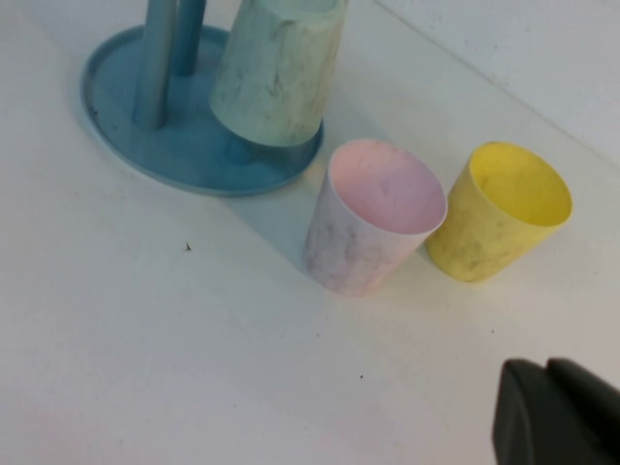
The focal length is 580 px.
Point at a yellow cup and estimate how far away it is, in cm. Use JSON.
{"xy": [509, 201], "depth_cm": 44.6}
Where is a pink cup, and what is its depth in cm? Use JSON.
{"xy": [382, 203], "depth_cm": 40.4}
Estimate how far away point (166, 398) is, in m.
0.321
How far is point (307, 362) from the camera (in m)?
0.362
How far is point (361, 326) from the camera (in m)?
0.391
